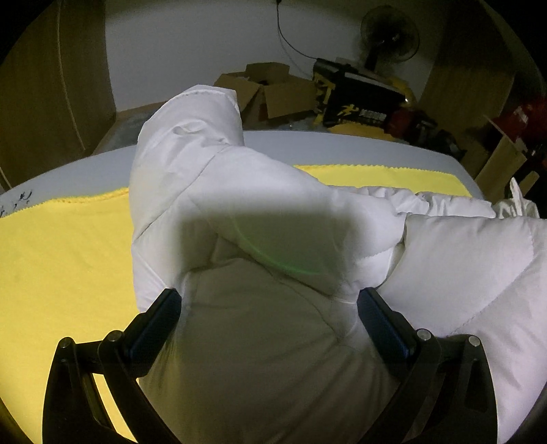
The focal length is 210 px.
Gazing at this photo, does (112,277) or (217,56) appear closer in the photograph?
(112,277)

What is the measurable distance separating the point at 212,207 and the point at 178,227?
0.073ft

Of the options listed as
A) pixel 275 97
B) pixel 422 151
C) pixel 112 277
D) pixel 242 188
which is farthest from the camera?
pixel 275 97

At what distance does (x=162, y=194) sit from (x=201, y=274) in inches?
2.07

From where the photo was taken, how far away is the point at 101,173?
0.738ft

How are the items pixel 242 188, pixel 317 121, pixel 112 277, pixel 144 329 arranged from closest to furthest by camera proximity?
pixel 144 329 < pixel 242 188 < pixel 112 277 < pixel 317 121

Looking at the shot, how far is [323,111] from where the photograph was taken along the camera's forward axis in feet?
3.61

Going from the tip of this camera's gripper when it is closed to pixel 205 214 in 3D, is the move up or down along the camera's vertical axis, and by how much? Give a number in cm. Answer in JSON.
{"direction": "up", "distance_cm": 4.3}

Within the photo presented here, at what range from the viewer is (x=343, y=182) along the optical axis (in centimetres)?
26.1

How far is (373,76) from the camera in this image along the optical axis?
951 mm

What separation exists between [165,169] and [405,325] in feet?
0.48

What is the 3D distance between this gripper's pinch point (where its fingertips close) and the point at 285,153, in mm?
211

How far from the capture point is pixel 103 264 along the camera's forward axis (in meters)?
0.15

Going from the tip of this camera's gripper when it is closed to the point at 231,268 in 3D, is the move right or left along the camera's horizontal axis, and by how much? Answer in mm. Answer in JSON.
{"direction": "left", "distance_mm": 23}

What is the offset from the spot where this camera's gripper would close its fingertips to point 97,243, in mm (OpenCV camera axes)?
(-181, -22, 33)

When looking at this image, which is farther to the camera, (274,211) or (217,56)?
(217,56)

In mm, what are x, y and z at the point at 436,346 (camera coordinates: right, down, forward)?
(58, 41, 49)

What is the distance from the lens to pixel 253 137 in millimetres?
301

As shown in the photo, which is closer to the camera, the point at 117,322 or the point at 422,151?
the point at 117,322

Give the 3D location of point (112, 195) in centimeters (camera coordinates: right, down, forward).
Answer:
(-19.2, -4.2, 19.9)

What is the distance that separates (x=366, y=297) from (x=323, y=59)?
152.3 cm

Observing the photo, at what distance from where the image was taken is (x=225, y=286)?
0.370ft

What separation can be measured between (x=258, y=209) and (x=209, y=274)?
48 mm

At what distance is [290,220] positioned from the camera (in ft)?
0.36

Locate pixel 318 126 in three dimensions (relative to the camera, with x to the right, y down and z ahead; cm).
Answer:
(27.5, -61.5, 112.1)

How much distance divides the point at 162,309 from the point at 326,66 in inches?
56.23

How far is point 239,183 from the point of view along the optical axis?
10.8 centimetres
